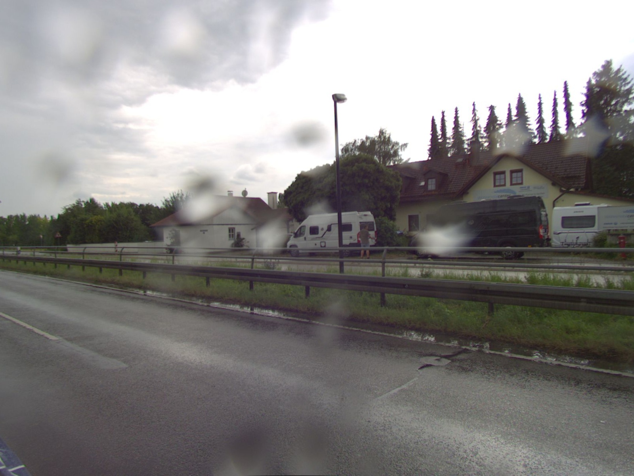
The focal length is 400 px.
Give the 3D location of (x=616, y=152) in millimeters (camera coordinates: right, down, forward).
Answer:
(28369, -7915, 38957)

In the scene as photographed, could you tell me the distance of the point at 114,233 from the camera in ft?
137

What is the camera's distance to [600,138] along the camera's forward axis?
130 ft

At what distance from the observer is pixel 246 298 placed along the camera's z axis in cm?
958

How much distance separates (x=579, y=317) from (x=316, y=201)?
71.3 feet

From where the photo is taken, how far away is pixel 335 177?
27.1m

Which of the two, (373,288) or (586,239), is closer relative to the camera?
(373,288)

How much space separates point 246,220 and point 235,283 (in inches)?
1124

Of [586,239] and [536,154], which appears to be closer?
[586,239]

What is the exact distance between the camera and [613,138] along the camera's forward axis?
40.6 metres

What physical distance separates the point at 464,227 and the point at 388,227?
5786 millimetres

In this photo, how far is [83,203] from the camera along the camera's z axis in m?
60.6

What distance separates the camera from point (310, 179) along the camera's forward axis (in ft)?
96.1

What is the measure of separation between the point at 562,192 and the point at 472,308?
989 inches

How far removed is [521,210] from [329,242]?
10.3 m

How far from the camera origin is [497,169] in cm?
3052

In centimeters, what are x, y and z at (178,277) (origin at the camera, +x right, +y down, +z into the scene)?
(-499, 136, 1394)

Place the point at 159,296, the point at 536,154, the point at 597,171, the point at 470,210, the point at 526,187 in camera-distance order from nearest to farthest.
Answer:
the point at 159,296, the point at 470,210, the point at 526,187, the point at 536,154, the point at 597,171

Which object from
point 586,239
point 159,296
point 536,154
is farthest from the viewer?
point 536,154

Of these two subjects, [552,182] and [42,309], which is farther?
[552,182]

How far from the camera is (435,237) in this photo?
20066mm

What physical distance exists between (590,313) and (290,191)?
24538 mm

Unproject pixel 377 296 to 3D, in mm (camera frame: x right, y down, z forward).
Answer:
(1372, 1313, 9219)
